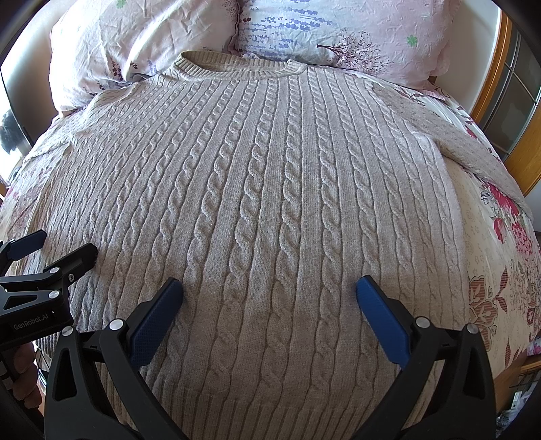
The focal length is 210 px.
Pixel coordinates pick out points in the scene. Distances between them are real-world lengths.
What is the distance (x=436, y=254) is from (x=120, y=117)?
40.7 cm

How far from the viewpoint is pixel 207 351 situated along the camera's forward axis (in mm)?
91

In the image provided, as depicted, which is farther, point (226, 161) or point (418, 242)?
point (226, 161)

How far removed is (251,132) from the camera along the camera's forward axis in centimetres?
18.3

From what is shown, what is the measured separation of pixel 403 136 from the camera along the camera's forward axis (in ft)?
0.588

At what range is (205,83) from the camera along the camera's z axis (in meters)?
0.256

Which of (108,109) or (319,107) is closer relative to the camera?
(319,107)

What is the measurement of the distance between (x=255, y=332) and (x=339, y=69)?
433 millimetres

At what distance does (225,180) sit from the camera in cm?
15.0

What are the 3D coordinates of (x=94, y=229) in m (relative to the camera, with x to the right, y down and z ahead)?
(-0.144, 0.008, 0.126)

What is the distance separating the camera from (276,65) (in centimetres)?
29.3

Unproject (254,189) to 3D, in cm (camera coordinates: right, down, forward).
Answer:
(-1.1, -2.1, 14.6)

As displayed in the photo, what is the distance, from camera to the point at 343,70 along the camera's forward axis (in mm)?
306

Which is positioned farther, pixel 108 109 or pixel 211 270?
pixel 108 109

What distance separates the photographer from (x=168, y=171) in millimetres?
156

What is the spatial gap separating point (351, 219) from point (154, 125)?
0.752ft

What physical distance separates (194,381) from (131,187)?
0.501ft
